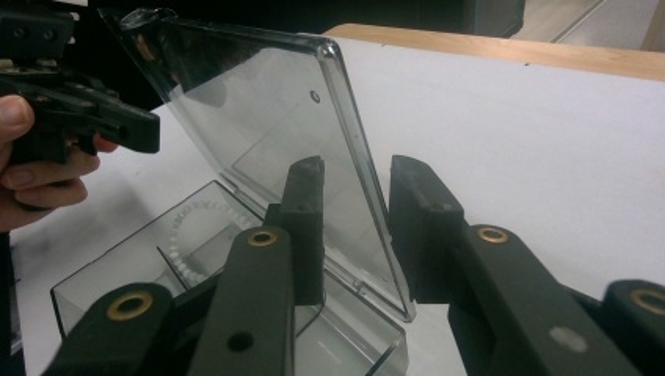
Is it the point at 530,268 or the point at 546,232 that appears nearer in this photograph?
the point at 530,268

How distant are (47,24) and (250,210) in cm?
20.0

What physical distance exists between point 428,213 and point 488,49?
454 millimetres

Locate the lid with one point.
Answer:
(259, 118)

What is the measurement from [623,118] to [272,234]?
32.4 cm

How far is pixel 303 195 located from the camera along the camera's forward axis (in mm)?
83

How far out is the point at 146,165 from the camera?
383 millimetres

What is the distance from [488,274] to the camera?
61 millimetres

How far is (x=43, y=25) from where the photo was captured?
0.789ft

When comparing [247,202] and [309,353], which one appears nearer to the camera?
[309,353]

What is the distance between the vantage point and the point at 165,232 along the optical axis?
23.9cm

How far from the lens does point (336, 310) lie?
0.204 metres

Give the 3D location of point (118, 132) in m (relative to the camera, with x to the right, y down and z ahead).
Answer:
(-0.137, -0.036, 0.218)

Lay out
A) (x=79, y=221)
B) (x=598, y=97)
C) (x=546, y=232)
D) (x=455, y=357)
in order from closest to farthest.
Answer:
(x=455, y=357) < (x=546, y=232) < (x=598, y=97) < (x=79, y=221)

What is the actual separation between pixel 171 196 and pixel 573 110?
1.224 feet

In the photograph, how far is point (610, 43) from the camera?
1576 millimetres

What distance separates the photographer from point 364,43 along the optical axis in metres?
0.509

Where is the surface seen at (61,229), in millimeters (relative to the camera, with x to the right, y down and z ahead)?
(-262, 41, 328)
